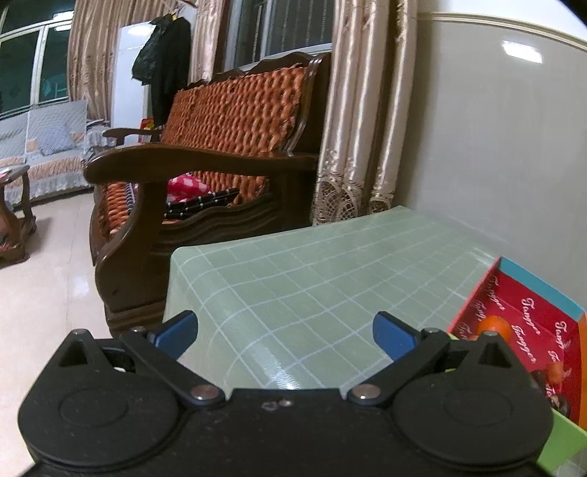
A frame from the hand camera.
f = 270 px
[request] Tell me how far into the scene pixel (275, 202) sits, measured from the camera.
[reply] Roughly 759 mm
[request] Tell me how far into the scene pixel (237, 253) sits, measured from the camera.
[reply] Roughly 336 mm
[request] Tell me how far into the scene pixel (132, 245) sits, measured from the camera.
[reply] Roughly 530 mm
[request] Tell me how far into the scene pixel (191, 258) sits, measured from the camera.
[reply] Roughly 315 mm
